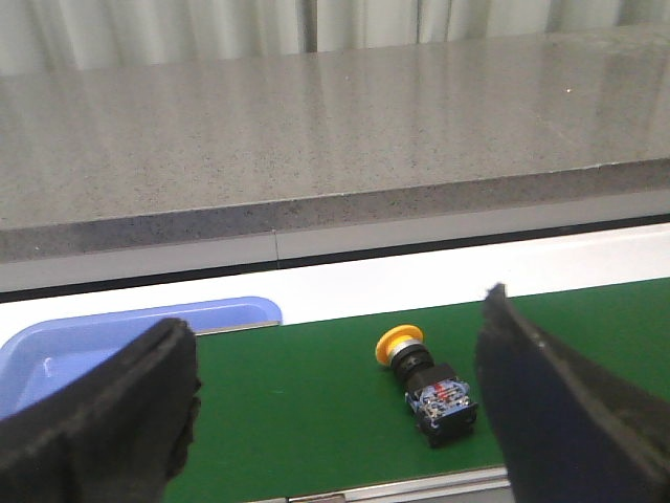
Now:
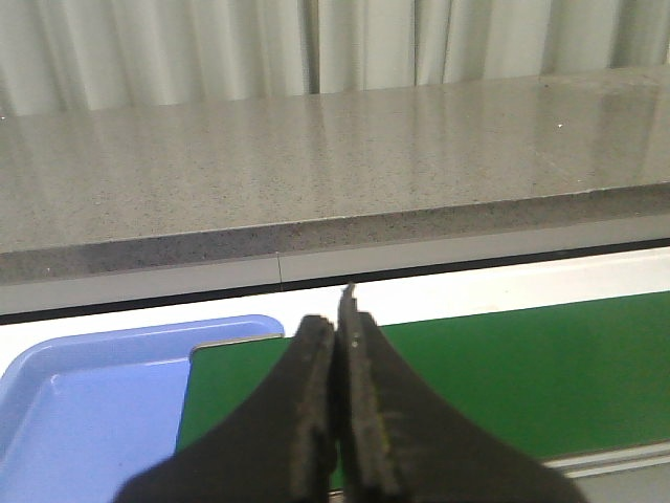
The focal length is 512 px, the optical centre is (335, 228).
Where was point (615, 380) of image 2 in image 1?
[621, 375]
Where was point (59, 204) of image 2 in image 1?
[45, 178]
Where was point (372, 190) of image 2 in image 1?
[371, 163]
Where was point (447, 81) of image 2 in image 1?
[450, 38]
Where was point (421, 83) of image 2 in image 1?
[423, 40]
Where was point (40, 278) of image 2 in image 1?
[29, 257]
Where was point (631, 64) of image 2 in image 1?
[641, 20]
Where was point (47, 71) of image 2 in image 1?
[30, 29]
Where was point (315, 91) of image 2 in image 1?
[312, 49]
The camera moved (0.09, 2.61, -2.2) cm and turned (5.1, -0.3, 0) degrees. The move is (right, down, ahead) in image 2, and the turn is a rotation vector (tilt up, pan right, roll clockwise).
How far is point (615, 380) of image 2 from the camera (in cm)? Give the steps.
In image 1: (621, 375)
Lens distortion: small
Without the rotation = (621, 375) rotated by (-5.1, 0.3, 0) degrees = (633, 426)
Parallax in y = 426 - 380 = 46 px
Pixels from centre = 426 - 228 = 198 px
Depth = (focal length * move down - pixels from centre * move ahead) / parallax = (512 * 2.61 - 198 * (-2.2)) / 46 = (1336.32 - (-435.6)) / 46 = 1771.92 / 46 = 38.5 cm
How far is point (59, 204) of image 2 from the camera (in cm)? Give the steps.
In image 1: (45, 178)
Lens distortion: small
Without the rotation = (45, 178) rotated by (-5.1, 0.3, 0) degrees = (50, 224)
Parallax in y = 224 - 204 = 20 px
Pixels from centre = 224 - 228 = -4 px
Depth = (focal length * move down - pixels from centre * move ahead) / parallax = (512 * 2.61 - (-4) * (-2.2)) / 20 = (1336.32 - 8.8) / 20 = 1327.52 / 20 = 66.4 cm
